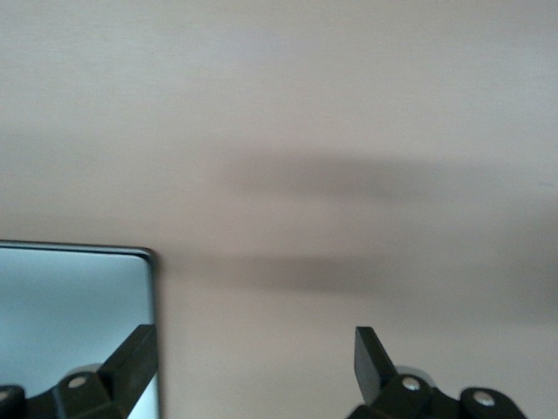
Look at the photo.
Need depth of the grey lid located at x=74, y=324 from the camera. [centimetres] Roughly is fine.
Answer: 29 cm
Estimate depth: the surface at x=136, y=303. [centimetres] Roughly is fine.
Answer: 29 cm
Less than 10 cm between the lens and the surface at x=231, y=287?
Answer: no
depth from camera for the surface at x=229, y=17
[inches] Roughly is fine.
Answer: 9 in
